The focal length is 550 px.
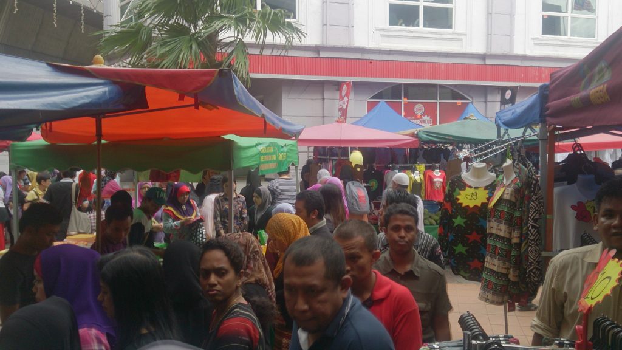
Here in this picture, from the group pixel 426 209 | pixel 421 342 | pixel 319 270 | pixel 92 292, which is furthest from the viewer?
pixel 426 209

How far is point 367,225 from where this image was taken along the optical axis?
9.29 feet

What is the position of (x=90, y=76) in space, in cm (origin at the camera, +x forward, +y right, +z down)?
(343, -137, -61)

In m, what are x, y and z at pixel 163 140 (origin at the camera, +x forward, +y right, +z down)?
(6.23, -1.67, -0.40)

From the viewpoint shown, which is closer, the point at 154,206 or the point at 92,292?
the point at 92,292

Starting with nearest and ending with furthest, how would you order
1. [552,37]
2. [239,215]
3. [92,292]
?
[92,292], [239,215], [552,37]

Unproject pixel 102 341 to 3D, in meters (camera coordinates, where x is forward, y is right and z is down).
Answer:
(2.92, -1.10, 0.88)

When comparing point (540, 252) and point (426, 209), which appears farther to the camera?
point (426, 209)

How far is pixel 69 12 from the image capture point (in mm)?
22031

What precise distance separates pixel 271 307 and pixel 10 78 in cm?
186

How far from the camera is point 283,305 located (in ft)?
12.4

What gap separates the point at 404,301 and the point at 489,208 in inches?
116

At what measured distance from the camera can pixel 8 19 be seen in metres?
19.8

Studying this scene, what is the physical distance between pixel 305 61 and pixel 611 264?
16.8 m

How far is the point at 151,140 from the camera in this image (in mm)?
6289

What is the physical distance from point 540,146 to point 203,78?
9.70 feet

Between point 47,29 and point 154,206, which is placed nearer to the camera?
point 154,206

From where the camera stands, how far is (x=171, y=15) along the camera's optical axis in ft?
35.2

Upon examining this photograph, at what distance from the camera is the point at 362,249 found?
105 inches

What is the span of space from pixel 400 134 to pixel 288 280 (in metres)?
10.6

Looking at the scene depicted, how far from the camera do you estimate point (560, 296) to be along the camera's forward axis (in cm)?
277

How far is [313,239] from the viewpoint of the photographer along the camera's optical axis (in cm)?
202

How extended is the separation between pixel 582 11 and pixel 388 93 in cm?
767
